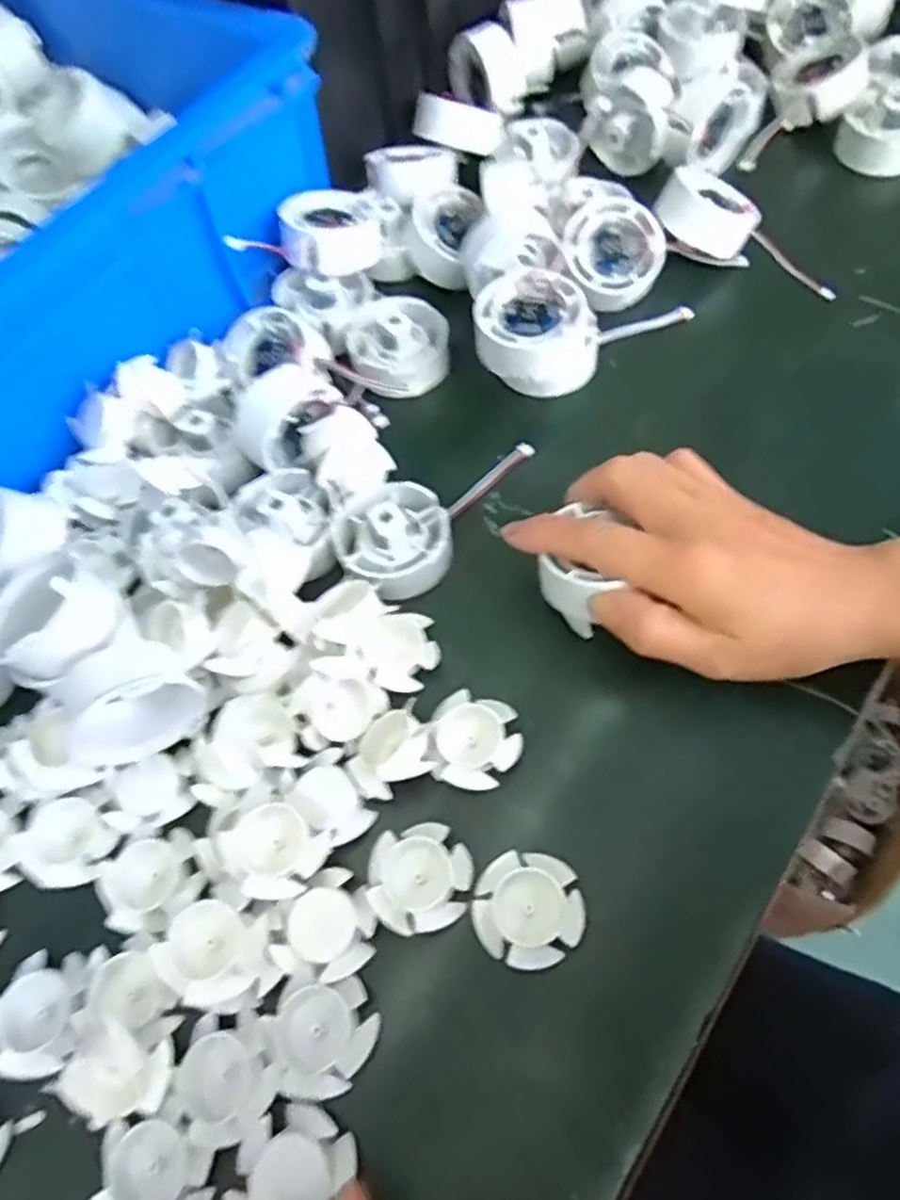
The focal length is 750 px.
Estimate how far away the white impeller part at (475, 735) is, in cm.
32.6
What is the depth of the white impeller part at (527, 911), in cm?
29.0
